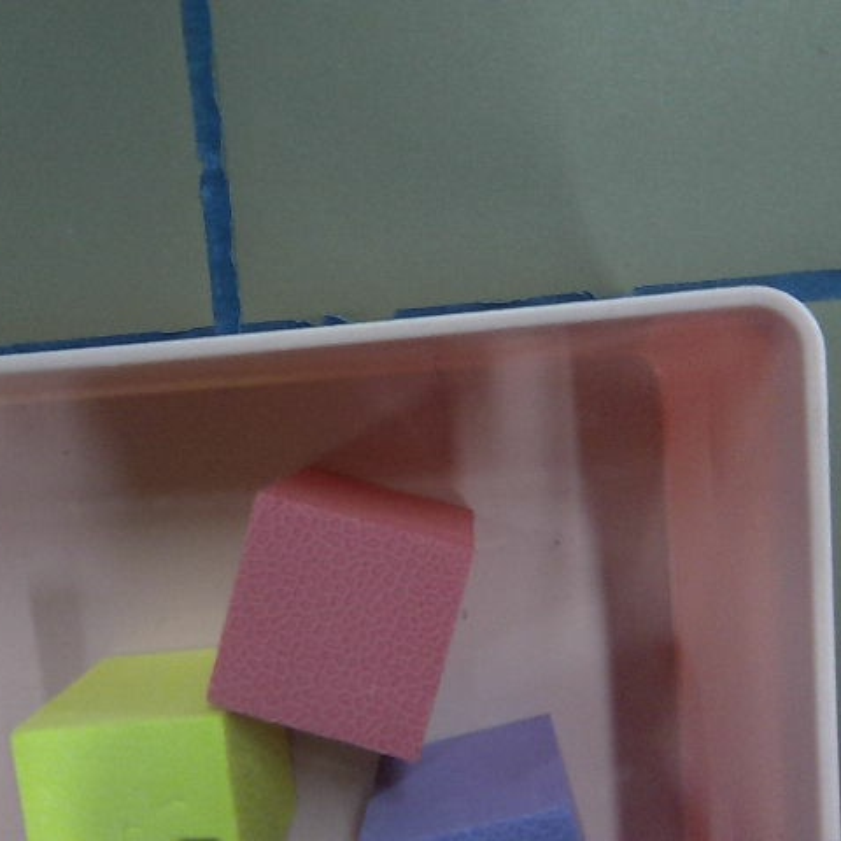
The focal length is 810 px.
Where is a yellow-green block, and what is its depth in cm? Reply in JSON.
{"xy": [127, 757], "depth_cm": 23.2}
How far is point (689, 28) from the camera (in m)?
0.264
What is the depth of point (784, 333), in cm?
17.1
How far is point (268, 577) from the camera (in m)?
0.223
